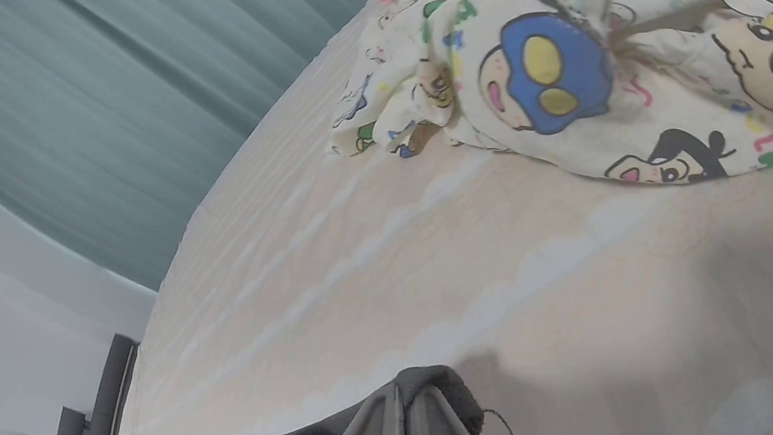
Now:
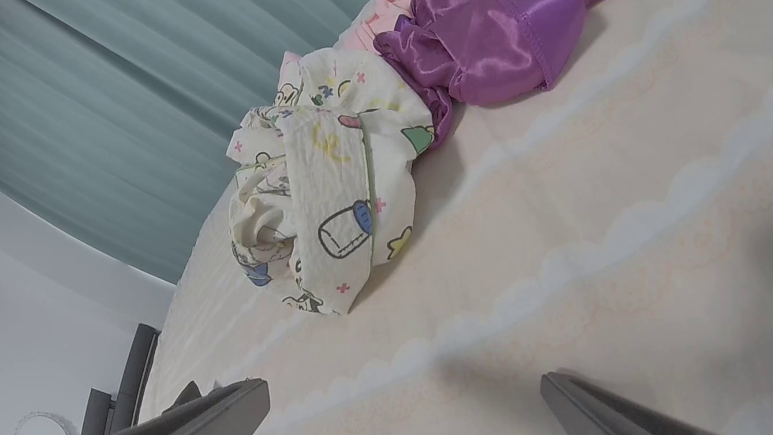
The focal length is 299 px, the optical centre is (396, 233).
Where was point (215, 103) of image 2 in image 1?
[215, 85]
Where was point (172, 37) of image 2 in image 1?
[172, 5]
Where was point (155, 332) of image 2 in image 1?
[133, 343]
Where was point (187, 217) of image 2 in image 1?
[173, 214]
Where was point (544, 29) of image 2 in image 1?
out of view
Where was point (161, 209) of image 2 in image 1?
[144, 205]
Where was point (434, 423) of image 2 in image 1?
out of view
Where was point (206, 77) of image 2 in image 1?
[206, 51]
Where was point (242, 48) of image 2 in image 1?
[249, 20]
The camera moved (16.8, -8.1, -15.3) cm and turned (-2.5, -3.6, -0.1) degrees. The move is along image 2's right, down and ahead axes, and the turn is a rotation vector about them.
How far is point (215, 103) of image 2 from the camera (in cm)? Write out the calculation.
In image 1: (215, 85)
Lens distortion: too large to triangulate
Depth by eye ≈ 136.1 cm
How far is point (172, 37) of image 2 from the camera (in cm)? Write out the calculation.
In image 1: (172, 5)
Lens distortion: too large to triangulate
Depth by eye ≈ 107.3 cm
